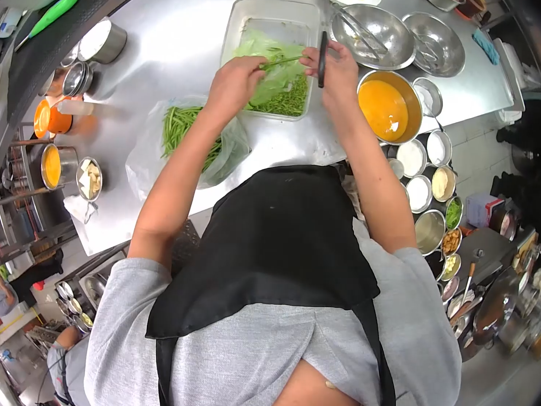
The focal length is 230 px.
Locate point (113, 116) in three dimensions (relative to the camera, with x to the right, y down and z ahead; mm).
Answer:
(-581, -335, 647)

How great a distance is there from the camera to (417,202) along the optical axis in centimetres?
65.7

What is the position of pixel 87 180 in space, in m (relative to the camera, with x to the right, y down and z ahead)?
(-0.699, -0.094, 0.649)

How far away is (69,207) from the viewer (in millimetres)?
709

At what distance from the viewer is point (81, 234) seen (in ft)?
2.52

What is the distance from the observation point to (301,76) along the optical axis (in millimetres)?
573

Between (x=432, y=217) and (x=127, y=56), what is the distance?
1317mm

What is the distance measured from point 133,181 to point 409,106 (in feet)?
2.48

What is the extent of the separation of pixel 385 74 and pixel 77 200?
1.24 m

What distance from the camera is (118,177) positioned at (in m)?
0.70

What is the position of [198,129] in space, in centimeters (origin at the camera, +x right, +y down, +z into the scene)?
(-11.9, -12.4, 34.8)

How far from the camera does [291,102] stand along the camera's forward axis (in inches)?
22.80

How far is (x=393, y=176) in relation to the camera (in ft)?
1.13

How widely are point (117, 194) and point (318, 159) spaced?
74.1cm

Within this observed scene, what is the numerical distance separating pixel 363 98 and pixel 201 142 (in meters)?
0.45

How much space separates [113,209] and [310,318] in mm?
874

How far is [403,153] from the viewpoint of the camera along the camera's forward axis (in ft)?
1.95

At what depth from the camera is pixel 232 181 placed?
693 millimetres
